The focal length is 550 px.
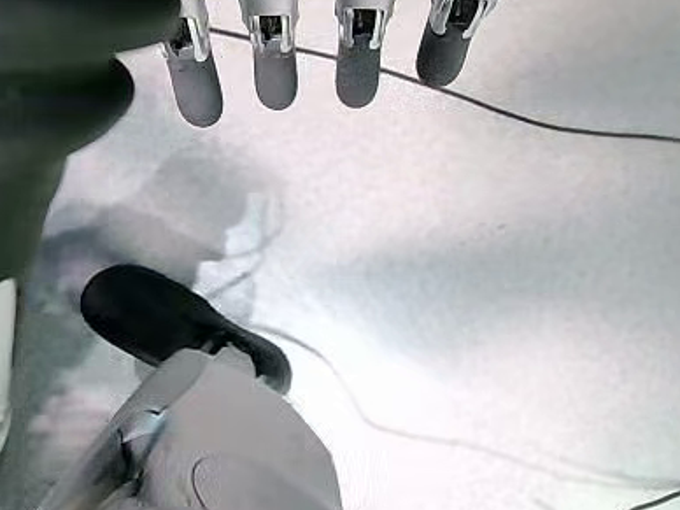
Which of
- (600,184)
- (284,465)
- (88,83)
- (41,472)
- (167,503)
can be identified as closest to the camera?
(88,83)

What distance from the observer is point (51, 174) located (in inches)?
2.52

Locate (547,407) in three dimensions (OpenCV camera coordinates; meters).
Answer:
(0.203, 0.149, 0.570)

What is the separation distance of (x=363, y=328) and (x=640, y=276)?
300 mm

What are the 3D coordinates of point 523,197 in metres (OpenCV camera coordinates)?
(0.187, -0.060, 0.578)

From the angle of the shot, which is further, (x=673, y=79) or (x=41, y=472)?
(x=673, y=79)

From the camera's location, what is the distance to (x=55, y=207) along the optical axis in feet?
1.61

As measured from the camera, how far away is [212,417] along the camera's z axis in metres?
0.22

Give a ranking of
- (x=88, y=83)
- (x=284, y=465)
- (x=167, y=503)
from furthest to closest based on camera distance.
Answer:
(x=284, y=465), (x=167, y=503), (x=88, y=83)

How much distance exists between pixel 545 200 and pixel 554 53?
0.16 metres

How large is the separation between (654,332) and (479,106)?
29.4 cm

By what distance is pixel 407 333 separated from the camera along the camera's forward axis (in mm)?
549

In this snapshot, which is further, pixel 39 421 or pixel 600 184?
pixel 600 184

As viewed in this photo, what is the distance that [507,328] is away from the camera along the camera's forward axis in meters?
0.57

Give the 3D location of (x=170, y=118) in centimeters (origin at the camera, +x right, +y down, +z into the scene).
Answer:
(-16.0, -13.0, 50.9)

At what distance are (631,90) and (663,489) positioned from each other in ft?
1.34

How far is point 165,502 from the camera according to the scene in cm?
16.7

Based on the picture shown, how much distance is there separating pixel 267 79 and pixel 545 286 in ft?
1.53

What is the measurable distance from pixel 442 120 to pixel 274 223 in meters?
0.20

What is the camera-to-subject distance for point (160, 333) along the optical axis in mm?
459

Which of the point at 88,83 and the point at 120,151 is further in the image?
the point at 120,151

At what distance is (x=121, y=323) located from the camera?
0.46m

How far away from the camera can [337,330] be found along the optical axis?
1.760 feet
